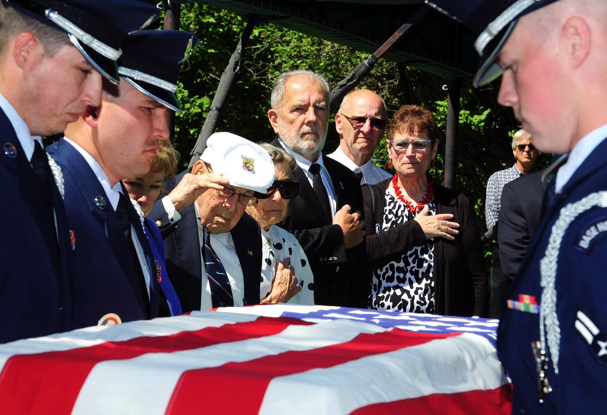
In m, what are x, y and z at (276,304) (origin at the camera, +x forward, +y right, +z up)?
(2.79, -0.10, -0.37)

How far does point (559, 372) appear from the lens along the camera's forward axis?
143cm

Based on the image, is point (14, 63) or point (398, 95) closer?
point (14, 63)

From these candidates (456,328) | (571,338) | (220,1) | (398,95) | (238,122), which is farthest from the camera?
(238,122)

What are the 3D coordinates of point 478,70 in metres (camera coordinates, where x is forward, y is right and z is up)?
(1.70, 0.41, 0.32)

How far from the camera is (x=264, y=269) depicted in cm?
377

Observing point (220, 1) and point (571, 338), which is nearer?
point (571, 338)

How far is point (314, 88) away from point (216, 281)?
2.01 m

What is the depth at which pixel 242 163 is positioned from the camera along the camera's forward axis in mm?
3537

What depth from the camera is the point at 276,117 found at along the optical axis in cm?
503

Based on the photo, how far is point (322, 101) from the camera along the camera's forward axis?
4.99 m

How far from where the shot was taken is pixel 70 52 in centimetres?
198

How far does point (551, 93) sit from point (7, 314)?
1.40 metres

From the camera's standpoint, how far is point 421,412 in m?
1.57

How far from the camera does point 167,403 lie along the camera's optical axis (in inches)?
58.4

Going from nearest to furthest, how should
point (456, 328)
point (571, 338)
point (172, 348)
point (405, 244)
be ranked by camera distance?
point (571, 338) < point (172, 348) < point (456, 328) < point (405, 244)

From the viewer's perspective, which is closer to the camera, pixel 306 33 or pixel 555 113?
pixel 555 113

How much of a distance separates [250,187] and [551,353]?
7.19 feet

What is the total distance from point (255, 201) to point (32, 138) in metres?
1.75

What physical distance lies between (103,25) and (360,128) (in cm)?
388

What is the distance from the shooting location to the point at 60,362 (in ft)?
5.29

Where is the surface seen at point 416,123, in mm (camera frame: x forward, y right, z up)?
(4984, 773, 575)

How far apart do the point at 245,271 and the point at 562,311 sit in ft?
7.29
